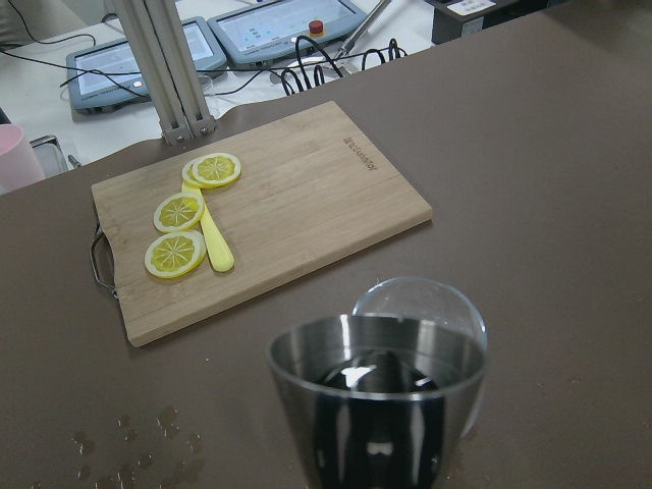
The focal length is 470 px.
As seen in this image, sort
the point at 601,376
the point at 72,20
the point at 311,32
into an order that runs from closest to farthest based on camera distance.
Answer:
the point at 601,376 → the point at 311,32 → the point at 72,20

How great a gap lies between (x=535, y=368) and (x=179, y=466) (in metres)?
0.303

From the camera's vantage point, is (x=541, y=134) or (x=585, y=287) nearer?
(x=585, y=287)

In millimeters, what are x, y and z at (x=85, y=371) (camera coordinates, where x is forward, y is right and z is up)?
(434, -222, -114)

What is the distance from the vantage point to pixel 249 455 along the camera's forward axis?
376mm

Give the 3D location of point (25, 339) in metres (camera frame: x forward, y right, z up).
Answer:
(0.461, -0.293, -0.090)

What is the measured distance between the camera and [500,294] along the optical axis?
0.449 m

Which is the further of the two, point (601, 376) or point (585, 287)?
point (585, 287)

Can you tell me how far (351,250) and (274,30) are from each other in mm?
687

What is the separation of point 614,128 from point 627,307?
0.267 metres

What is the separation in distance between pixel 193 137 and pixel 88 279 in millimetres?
235

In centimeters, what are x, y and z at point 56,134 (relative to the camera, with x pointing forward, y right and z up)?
(85.5, -48.8, 20.3)

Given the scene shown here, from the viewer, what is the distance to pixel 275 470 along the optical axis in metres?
0.367

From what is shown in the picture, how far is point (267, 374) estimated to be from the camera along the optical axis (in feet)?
1.370

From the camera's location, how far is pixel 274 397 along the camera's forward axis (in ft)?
1.325

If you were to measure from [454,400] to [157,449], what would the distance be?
26.7 cm

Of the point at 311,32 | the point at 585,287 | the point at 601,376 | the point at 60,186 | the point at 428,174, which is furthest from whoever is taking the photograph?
the point at 311,32

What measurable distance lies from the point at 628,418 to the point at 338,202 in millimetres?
326

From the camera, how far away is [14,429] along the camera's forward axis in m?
0.405

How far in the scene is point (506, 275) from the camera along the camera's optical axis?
0.462m

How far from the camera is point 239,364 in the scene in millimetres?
426

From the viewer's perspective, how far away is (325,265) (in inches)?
19.11

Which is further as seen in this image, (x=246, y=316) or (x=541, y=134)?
(x=541, y=134)
